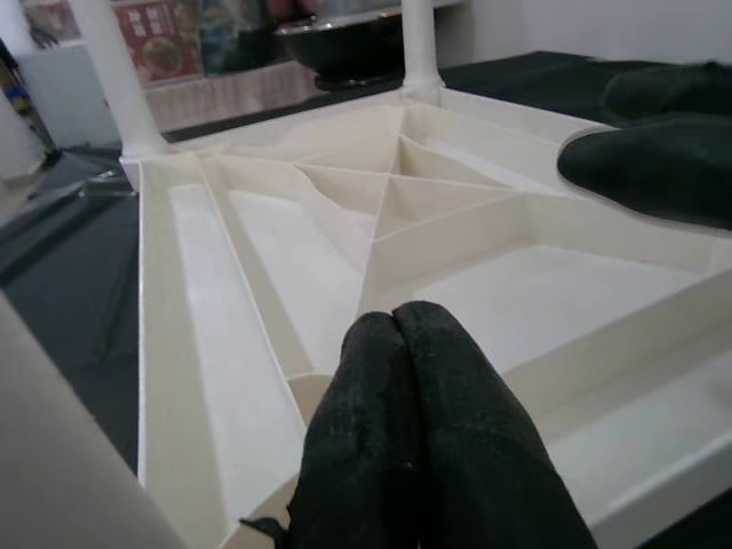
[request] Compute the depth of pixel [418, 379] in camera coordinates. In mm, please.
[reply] 72 millimeters
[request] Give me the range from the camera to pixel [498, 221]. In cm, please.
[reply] 27.5 centimeters
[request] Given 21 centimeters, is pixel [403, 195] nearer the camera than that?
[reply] no
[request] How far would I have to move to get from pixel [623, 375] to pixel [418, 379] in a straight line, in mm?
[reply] 150 millimeters
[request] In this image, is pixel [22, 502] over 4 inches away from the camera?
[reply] no
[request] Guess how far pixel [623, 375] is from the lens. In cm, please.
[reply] 18.7 centimeters
